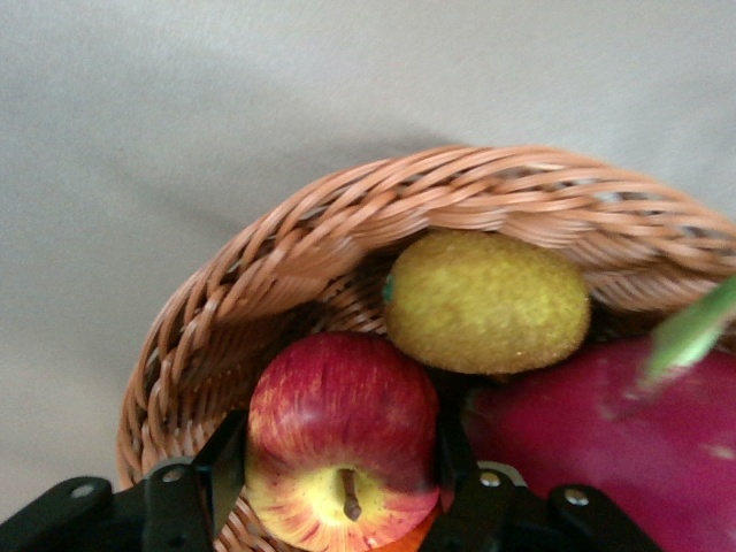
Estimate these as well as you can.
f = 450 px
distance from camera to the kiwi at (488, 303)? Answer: roughly 0.128 meters
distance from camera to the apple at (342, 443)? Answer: roughly 0.128 meters
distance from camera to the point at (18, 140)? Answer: roughly 0.183 meters
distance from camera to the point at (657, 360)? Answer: roughly 0.126 meters
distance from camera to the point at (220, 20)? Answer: roughly 0.169 meters
